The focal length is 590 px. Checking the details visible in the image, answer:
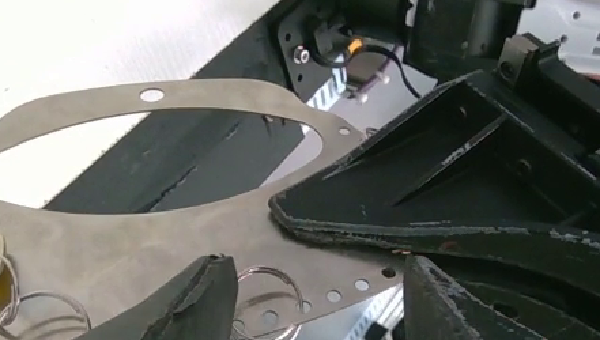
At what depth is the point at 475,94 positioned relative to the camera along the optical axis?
0.648 feet

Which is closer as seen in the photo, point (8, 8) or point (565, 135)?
point (565, 135)

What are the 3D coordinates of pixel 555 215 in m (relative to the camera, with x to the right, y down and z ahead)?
(0.080, 0.014, 0.180)

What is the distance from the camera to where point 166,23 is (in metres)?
0.38

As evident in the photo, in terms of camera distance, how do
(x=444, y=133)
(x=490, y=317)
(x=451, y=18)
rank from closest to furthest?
(x=490, y=317) < (x=444, y=133) < (x=451, y=18)

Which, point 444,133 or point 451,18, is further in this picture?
point 451,18

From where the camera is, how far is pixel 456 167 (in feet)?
0.62

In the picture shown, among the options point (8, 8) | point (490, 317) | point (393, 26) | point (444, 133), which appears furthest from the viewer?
point (393, 26)

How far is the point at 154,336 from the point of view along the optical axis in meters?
0.09

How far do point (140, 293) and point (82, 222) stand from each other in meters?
0.03

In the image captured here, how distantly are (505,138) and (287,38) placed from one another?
299 mm

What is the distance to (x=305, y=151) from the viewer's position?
0.55 metres

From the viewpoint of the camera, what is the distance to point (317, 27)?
48.0 cm

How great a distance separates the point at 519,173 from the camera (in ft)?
0.62

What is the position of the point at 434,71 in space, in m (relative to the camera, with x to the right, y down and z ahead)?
(0.100, -0.073, 0.436)

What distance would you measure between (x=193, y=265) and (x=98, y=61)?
0.25 m

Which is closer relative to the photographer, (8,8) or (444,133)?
(444,133)

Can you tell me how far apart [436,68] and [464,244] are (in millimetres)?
281

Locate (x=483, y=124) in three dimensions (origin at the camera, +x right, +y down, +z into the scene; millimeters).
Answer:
(62, -15, 196)

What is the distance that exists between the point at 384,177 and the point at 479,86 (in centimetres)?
4.6

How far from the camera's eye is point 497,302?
0.19 meters

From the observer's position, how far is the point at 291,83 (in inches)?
19.27

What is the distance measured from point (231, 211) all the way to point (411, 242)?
5.7cm
